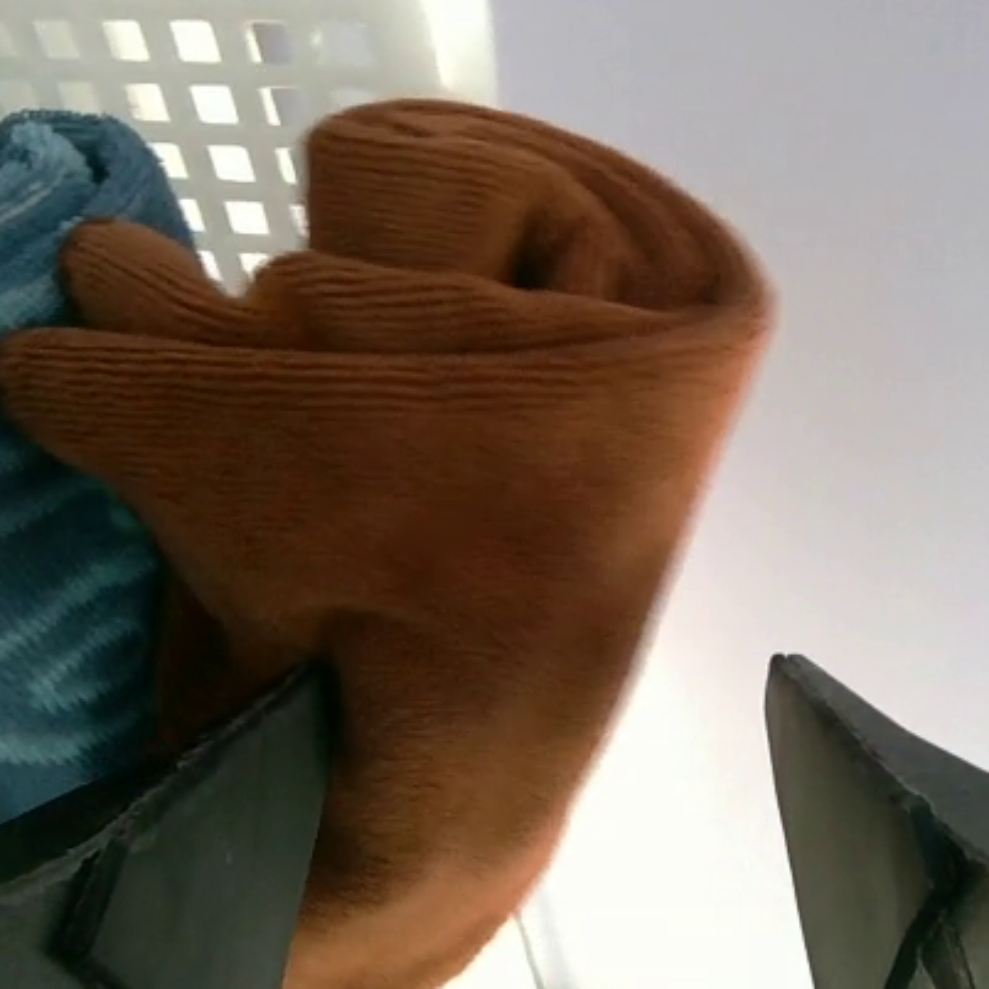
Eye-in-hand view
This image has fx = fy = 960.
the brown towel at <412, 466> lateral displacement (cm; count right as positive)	-1.4
